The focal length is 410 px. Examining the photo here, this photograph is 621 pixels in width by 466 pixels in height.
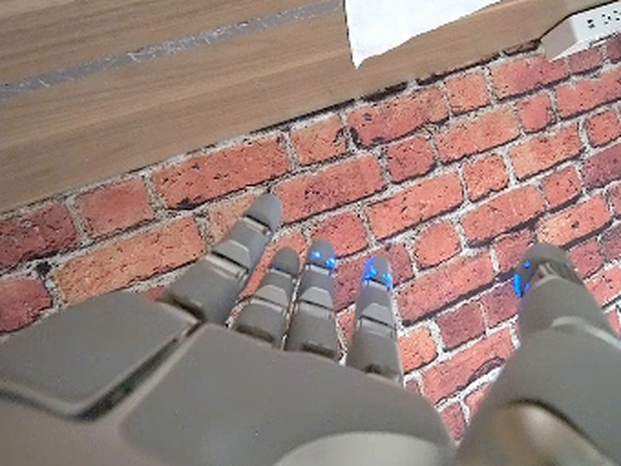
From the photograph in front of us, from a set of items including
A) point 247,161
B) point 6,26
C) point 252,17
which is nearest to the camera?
point 6,26

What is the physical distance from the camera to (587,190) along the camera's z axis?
0.758m

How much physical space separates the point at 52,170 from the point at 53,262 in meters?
0.131

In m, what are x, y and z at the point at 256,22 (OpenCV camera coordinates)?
(-0.043, -0.164, 0.363)

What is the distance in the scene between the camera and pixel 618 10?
700mm

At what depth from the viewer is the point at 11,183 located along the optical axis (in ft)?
1.601

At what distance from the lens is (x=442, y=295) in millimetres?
672

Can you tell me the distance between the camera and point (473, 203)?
70.1cm

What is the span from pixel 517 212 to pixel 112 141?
650mm

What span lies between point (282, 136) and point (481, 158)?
358 mm

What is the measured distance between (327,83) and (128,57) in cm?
27.4

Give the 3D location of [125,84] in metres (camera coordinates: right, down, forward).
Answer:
(-0.158, -0.118, 0.382)

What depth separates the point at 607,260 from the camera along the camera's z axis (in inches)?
29.77

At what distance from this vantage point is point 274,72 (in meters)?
0.464

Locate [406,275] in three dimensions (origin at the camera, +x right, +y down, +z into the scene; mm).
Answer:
(163, 66, 661)

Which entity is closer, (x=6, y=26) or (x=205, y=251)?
(x=6, y=26)

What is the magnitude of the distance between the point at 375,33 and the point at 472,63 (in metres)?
0.347

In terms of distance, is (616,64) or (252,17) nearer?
(252,17)

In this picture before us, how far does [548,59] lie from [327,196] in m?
0.503

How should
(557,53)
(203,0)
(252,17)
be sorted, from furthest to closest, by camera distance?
(557,53), (252,17), (203,0)

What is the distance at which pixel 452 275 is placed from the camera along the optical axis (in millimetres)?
678

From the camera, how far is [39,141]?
42.0 centimetres

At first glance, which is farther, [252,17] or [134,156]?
[134,156]
